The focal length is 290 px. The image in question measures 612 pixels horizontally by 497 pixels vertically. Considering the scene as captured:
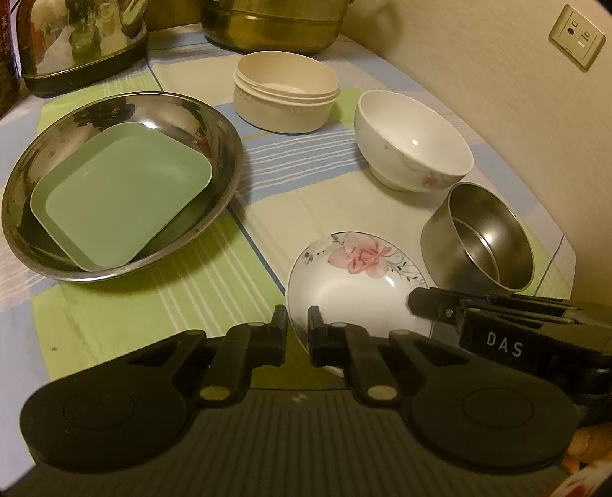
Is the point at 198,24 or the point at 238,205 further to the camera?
the point at 198,24

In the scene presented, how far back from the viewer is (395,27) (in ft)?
1.485

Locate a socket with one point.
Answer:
[577, 36]

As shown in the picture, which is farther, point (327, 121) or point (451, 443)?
point (327, 121)

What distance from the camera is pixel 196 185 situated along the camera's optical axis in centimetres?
21.4

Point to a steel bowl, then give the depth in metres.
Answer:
(477, 240), 0.258 metres

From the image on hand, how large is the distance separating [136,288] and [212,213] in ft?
0.239

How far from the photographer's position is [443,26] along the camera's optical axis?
1.223ft

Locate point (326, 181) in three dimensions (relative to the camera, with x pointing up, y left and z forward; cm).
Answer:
(5.5, -2.5, 25.4)

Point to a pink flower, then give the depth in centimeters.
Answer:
(362, 256), 20.0 centimeters

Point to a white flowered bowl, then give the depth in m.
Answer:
[413,141], 0.271 m

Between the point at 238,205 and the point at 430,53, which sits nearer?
the point at 238,205

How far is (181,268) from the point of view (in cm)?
18.3

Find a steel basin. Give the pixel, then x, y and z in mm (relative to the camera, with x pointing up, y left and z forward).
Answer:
(226, 145), at (80, 60, 222)

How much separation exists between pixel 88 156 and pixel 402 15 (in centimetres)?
60.9

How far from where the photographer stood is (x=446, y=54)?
0.404 meters

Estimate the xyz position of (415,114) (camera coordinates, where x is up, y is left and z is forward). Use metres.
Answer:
(0.137, -0.126, 0.269)

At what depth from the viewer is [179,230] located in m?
0.179

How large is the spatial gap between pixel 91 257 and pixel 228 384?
0.547 ft

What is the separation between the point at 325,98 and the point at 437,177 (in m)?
0.131

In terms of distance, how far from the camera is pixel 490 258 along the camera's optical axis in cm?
25.1

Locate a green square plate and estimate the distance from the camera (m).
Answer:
(126,195), 0.198 m

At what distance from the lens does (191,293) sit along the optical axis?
6.92 inches
